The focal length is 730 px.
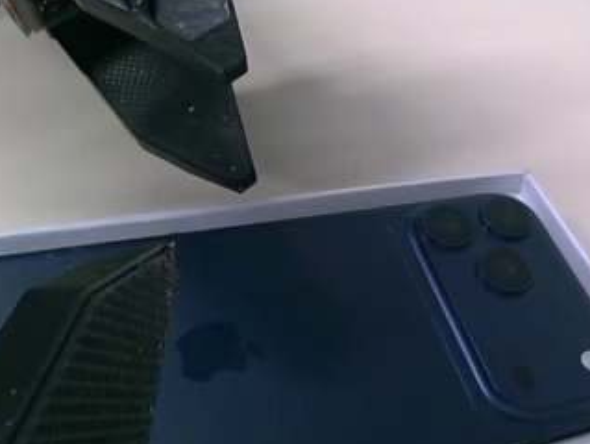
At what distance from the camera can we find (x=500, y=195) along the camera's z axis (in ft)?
0.72

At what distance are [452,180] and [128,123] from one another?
0.11 meters

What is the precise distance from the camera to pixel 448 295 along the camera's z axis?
195 millimetres

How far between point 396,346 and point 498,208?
5.7cm

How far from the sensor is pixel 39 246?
20.0 cm

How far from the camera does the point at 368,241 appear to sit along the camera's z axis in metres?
0.21

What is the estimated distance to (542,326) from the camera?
0.619 feet

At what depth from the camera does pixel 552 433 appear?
0.17 meters

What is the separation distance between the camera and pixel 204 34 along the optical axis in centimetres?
14.0

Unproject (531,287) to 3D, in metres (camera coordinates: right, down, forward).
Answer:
(0.065, 0.018, 0.197)

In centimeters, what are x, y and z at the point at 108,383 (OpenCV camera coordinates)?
(-1.9, 1.7, 7.8)

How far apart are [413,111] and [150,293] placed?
20.5cm

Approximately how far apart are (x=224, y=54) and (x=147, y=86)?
0.086 ft

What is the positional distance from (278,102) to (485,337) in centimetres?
13.0

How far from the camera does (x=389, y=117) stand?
0.28m

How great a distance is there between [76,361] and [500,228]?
16.0 centimetres

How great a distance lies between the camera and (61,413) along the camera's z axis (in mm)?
68

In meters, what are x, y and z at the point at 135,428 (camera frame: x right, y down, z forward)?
(-0.018, 0.024, 0.087)
